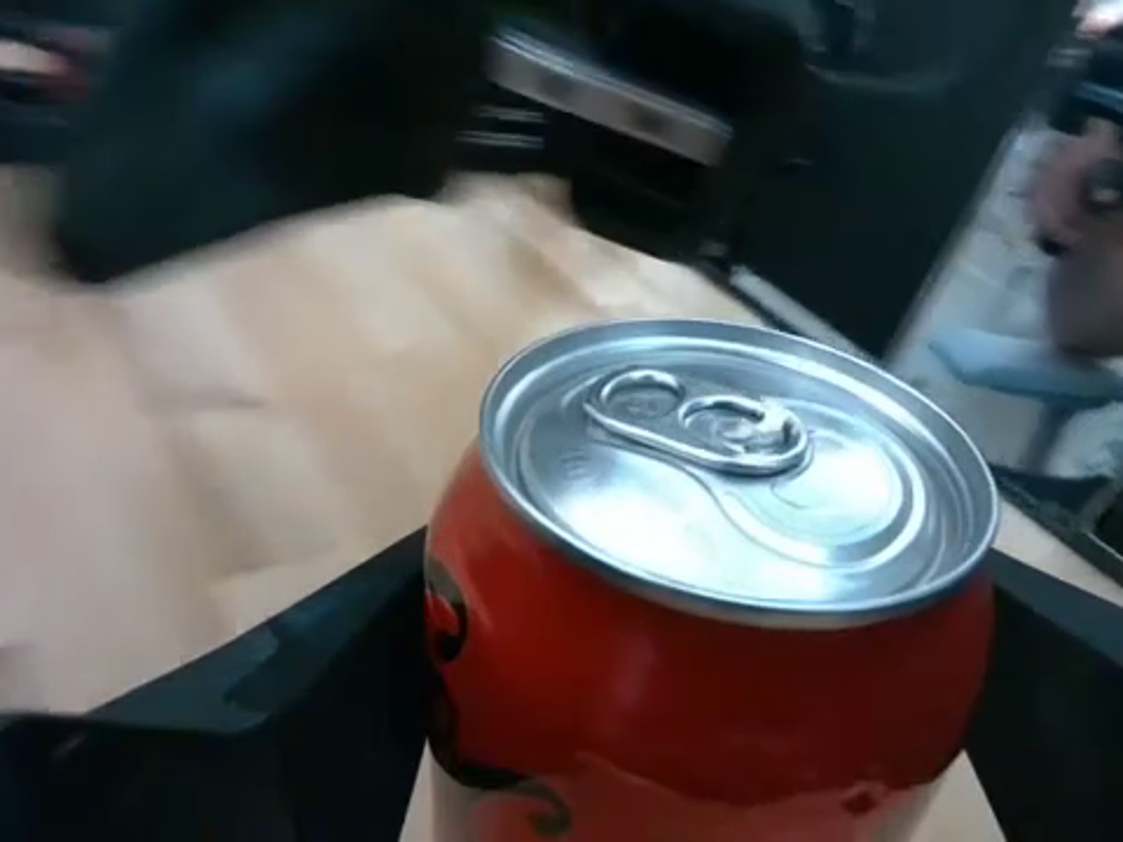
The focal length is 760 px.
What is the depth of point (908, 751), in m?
0.072
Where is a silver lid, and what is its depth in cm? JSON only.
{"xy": [738, 468], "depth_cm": 8.1}
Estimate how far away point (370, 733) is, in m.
0.076
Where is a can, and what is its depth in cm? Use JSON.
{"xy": [712, 527], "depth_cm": 7.4}
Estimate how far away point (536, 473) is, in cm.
7.6
